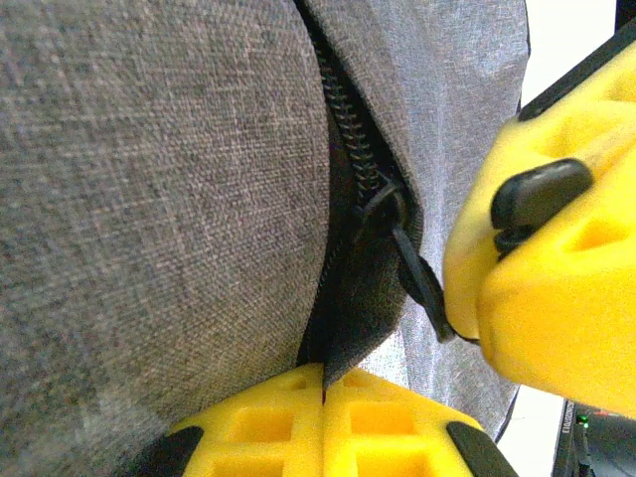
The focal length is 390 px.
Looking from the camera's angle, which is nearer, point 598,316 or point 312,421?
point 598,316

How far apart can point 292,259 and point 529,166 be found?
44mm

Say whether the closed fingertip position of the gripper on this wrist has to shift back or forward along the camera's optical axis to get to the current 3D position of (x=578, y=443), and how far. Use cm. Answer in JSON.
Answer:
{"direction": "forward", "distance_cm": 28.3}

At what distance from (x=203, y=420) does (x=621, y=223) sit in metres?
0.067

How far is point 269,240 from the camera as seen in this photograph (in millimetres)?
71

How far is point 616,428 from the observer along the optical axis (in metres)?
0.368

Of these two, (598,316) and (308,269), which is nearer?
(598,316)

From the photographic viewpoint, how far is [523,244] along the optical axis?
0.050 metres

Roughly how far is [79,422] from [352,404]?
4.3cm

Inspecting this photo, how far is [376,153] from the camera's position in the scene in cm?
8.0

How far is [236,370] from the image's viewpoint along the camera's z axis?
72mm

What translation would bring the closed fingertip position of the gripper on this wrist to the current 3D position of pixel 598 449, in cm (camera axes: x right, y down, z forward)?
(26.5, 16.6, 27.4)

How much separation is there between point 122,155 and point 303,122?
31mm

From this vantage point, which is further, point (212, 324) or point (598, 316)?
point (212, 324)

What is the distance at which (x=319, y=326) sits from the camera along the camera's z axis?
8.8 centimetres

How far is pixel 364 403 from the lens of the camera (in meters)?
0.071

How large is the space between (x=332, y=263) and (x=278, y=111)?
36 mm

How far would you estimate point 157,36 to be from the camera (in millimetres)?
50

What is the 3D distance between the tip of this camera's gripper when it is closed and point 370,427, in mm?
22

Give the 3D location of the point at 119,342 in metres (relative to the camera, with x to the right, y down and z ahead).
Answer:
(-0.027, 0.014, 0.052)

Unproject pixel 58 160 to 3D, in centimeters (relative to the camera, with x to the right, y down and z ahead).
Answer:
(-3.0, -0.9, 4.5)

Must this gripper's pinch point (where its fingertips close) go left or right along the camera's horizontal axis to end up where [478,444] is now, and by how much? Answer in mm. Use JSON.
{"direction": "right", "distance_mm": 22}

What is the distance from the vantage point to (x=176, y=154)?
0.054 metres

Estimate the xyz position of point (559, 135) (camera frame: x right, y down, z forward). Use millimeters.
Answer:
(40, -17, 64)

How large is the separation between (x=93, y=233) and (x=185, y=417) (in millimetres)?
37
